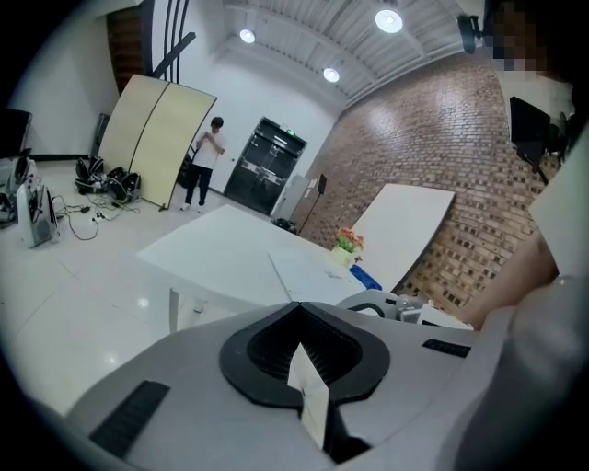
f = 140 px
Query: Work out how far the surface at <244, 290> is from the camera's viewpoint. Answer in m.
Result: 0.22 m
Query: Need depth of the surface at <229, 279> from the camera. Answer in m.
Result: 0.23 m
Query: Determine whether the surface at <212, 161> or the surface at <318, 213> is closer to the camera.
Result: The surface at <212, 161>
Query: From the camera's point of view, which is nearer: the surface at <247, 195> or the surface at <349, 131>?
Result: The surface at <349, 131>
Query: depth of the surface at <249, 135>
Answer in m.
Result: 4.18 m
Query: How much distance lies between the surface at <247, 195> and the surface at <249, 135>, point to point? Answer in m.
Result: 2.18 m
